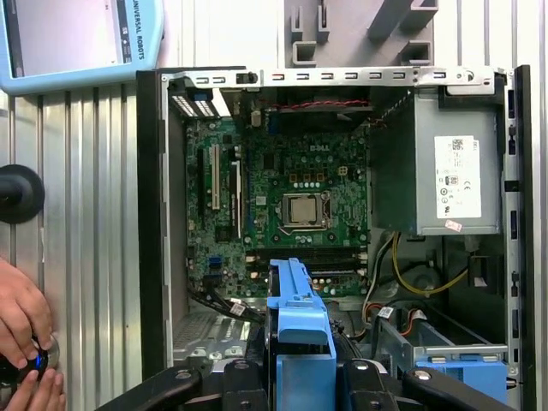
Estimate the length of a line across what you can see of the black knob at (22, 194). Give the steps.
Real size ≈ 8.0 cm
Edge pixels: (22, 165), (22, 222)
Size in pixels = 222 - 165 = 57 px
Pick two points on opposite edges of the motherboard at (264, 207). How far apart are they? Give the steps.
Real size ≈ 24.4 cm
Edge pixels: (186, 207), (367, 208)
Size in pixels = √((367 - 186)² + (208 - 207)²) = 181 px
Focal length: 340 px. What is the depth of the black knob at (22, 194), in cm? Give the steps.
Distance from the camera = focal length · real size / size in pixels = 340 · 8.0 / 57 = 47.7 cm
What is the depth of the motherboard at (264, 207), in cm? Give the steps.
Distance from the camera = focal length · real size / size in pixels = 340 · 24.4 / 181 = 45.8 cm
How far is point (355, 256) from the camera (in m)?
0.450
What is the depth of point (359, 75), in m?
0.304
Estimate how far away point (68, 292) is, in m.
0.478
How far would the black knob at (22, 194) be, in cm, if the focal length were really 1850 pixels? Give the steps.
Distance from the camera = focal length · real size / size in pixels = 1850 · 8.0 / 57 = 259.6 cm
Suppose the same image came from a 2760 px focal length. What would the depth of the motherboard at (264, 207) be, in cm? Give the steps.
Distance from the camera = focal length · real size / size in pixels = 2760 · 24.4 / 181 = 372.1 cm
